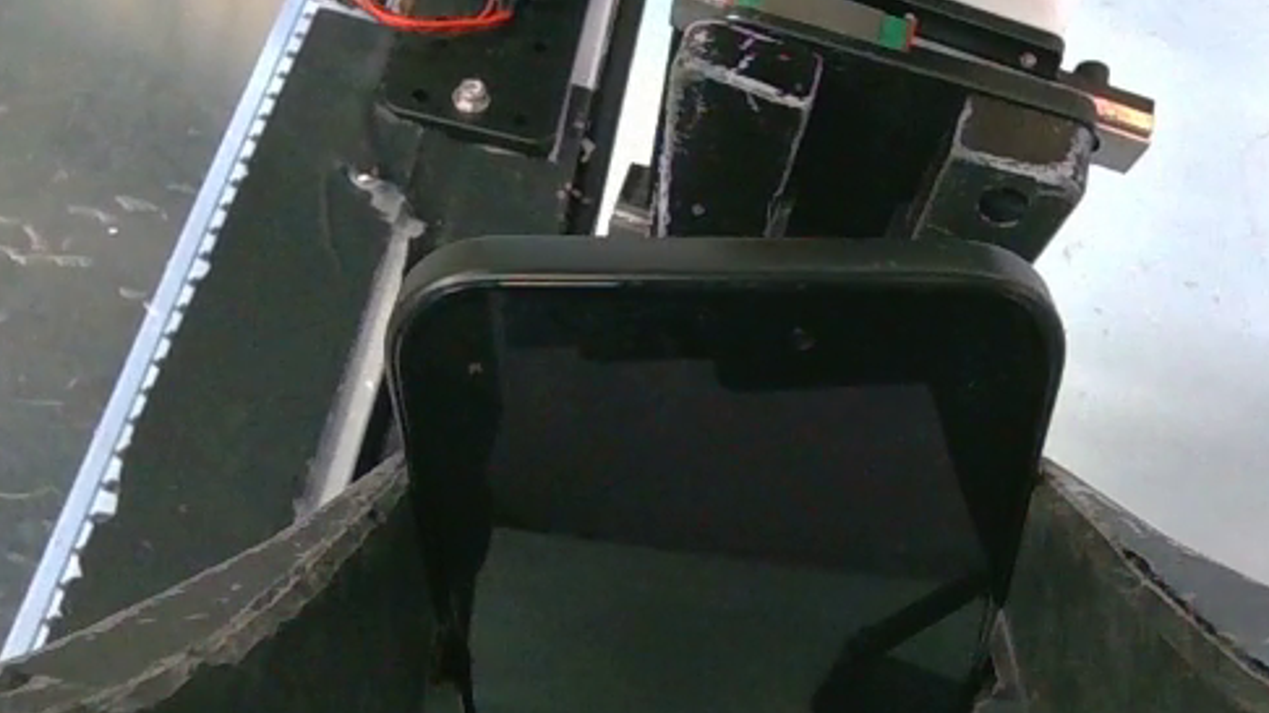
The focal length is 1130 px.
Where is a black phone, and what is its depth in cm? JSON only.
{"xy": [721, 419], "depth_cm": 12.1}
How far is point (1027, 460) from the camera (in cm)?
12.6
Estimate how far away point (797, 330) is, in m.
0.12
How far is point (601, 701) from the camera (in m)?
0.14
